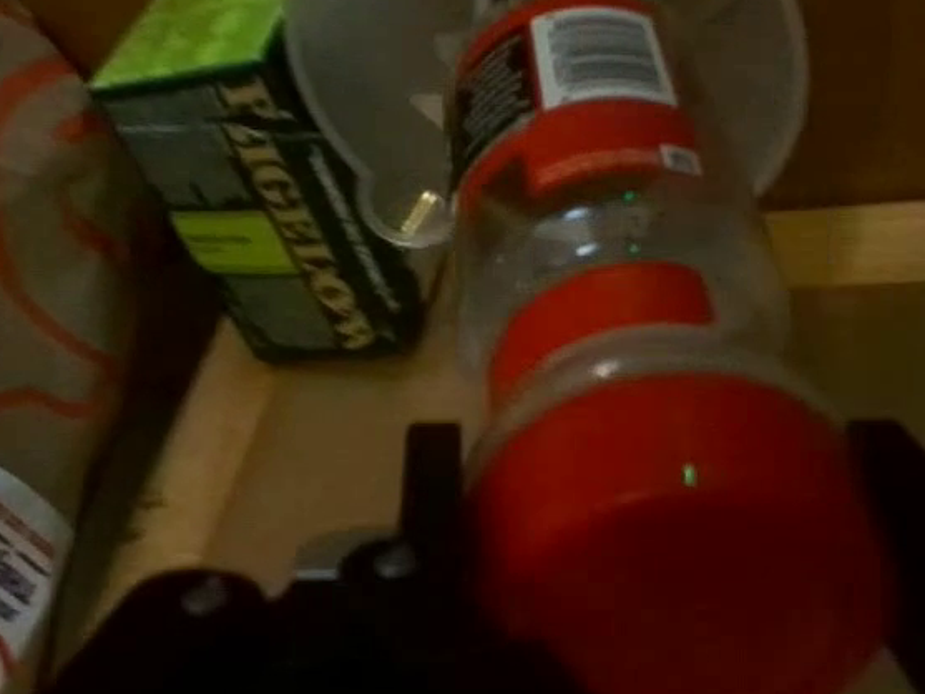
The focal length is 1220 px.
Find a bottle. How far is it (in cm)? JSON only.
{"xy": [675, 543], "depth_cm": 13.6}
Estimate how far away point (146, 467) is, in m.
0.48
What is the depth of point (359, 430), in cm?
44.9
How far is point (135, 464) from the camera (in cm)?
48.8
